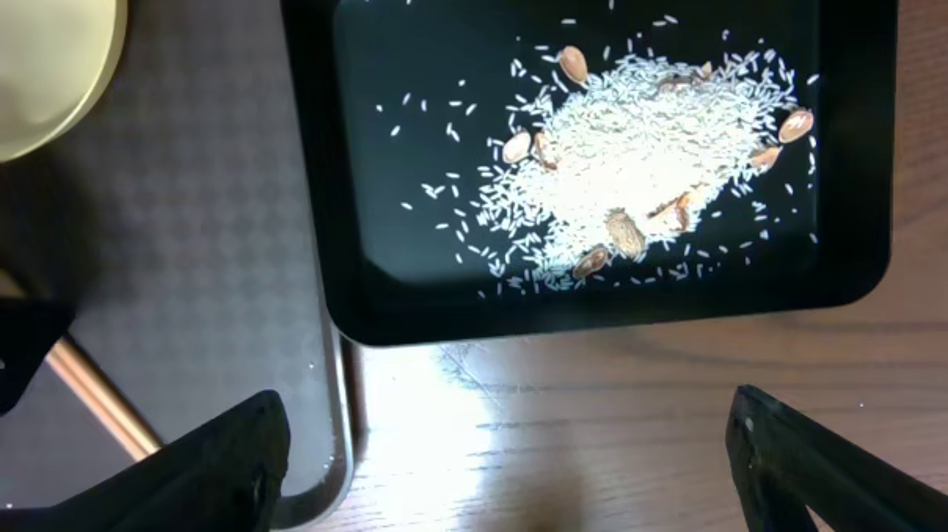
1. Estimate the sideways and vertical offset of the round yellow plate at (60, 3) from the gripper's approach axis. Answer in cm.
left by 22.4 centimeters, up by 7.7 centimeters
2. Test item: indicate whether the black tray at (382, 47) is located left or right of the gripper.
left
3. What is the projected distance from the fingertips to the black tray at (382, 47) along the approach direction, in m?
0.209 meters
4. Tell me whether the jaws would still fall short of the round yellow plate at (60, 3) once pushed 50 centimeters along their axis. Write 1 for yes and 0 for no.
0
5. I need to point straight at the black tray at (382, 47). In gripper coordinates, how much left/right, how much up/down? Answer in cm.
left by 6.1 centimeters, up by 5.6 centimeters
